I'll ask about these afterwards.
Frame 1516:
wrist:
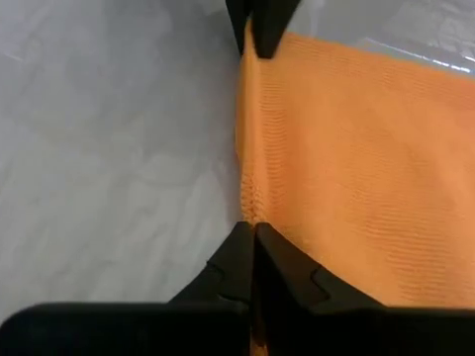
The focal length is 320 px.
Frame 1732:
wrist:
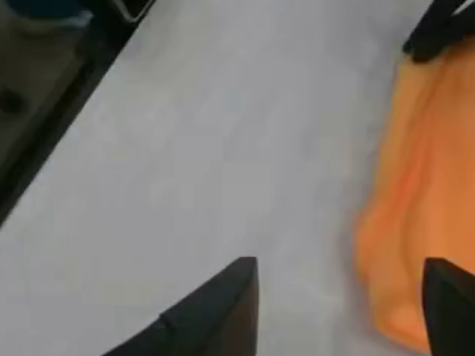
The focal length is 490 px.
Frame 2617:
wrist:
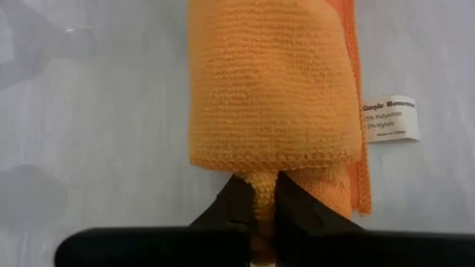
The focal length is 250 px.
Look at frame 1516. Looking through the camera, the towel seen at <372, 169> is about one hundred forty-nine millimetres away.
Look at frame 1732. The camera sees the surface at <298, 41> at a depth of two hundred thirty-nine millimetres.
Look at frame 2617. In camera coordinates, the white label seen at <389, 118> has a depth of one hundred seventeen millimetres.
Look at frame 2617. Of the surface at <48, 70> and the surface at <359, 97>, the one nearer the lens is the surface at <359, 97>.
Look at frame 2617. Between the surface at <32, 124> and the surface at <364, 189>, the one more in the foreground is the surface at <364, 189>.
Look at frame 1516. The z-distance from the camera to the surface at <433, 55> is two hundred five millimetres.
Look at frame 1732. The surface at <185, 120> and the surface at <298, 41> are sixty-eight millimetres apart.
